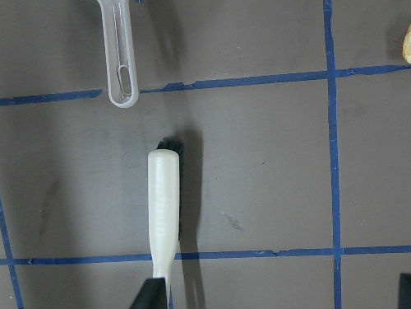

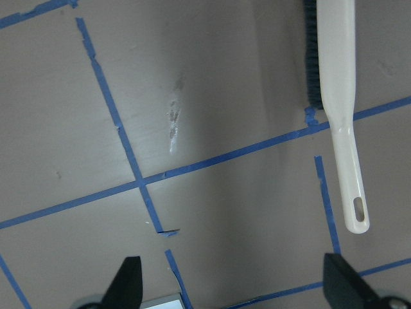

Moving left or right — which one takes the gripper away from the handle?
left
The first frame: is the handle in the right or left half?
left
